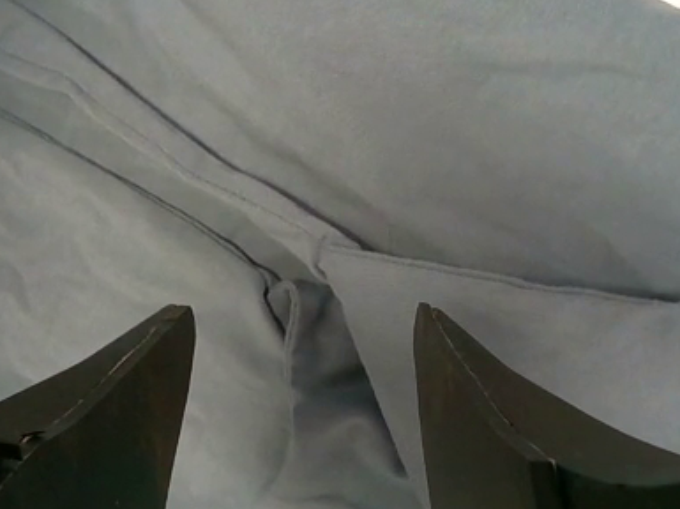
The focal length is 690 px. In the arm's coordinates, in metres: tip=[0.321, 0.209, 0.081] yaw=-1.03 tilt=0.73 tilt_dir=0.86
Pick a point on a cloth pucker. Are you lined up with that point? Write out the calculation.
Cloth pucker: at (324, 345)
Where the gripper would land if lowered vertically: (356, 272)
Offset right in the image: about -0.013 m
Offset up in the image: about -0.027 m
Image right, in the arm's axes = (cos(yaw), sin(yaw)) = (cos(-1.03), sin(-1.03)) = (0.515, -0.857)
Image up, in the arm's axes = (-sin(yaw), cos(yaw)) = (0.857, 0.515)
Move = offset right * image right + offset up * image up = -0.013 * (0.515, -0.857) + (-0.027) * (0.857, 0.515) = (-0.030, -0.003) m
New position = tip + move = (0.321, 0.209) + (-0.030, -0.003) = (0.291, 0.206) m
Length of the move = sqrt((-0.030)^2 + (-0.003)^2) = 0.030 m
Lined up (within 0.02 m)? 0.030 >= 0.02, so no
